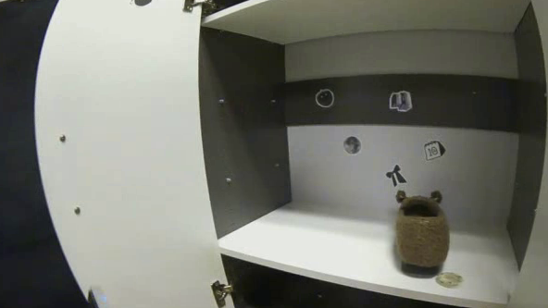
For this image, determine the depth of the shelved slipper near (x=423, y=235).
(A) 330 millimetres (B) 153 millimetres
(A)

distance camera the spot at pixel (x=456, y=19)
(A) 415 millimetres (B) 295 millimetres
(A)

From the camera, how far is the spot at pixel (x=421, y=99)?
(A) 1133 millimetres (B) 515 millimetres
(B)

The spot at pixel (x=183, y=172) — depth?
(A) 213 millimetres (B) 973 millimetres (C) 2081 millimetres (D) 455 millimetres
(D)

From the camera's point of view, is the spot at pixel (x=238, y=89) more than 300 millimetres away?
(A) Yes (B) No
(A)

Looking at this photo, what's the depth of the spot at pixel (x=163, y=142)?
(A) 252 millimetres (B) 427 millimetres
(B)

Check which of the spot at pixel (x=441, y=216) and the spot at pixel (x=256, y=46) is farther from the camera.
(A) the spot at pixel (x=441, y=216) (B) the spot at pixel (x=256, y=46)
(B)

